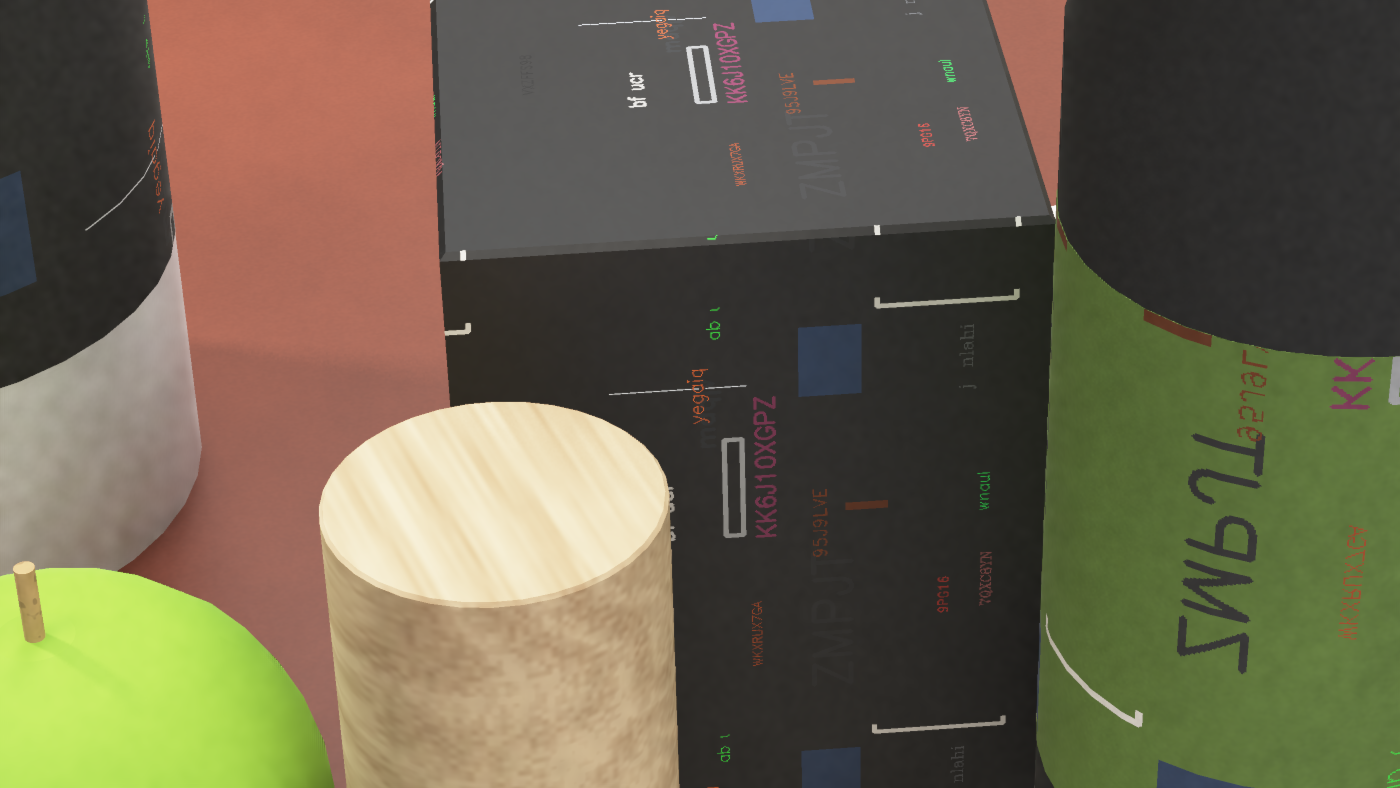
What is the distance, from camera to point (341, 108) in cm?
64.8

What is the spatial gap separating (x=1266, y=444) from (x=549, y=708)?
83 millimetres

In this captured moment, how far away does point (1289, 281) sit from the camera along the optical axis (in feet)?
1.186

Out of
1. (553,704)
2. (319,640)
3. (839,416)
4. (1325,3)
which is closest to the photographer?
(1325,3)

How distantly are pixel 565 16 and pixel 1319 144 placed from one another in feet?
0.465

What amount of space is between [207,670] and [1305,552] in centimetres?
13.1

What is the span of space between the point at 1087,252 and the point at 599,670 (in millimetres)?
70

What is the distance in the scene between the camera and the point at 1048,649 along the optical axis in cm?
41.8

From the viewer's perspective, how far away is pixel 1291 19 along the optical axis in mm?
351

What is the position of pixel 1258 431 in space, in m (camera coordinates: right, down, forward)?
(0.059, 0.004, 0.373)

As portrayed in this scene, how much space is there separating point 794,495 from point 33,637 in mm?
95

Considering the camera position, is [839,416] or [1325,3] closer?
[1325,3]

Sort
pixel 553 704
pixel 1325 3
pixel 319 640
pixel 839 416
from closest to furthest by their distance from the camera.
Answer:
pixel 1325 3 → pixel 553 704 → pixel 839 416 → pixel 319 640

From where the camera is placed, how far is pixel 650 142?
440 mm

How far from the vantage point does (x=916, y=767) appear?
468 millimetres

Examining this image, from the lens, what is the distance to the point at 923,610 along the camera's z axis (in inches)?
17.87

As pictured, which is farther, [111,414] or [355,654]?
[111,414]

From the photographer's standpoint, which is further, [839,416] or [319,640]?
[319,640]

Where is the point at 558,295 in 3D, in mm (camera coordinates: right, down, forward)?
(-17, -12, 423)

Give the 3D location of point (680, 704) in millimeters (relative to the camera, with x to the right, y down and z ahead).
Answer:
(-3, 40, 459)

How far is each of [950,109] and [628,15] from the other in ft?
0.160

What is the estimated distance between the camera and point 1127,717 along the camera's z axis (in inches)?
15.90

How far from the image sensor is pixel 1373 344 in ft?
1.195
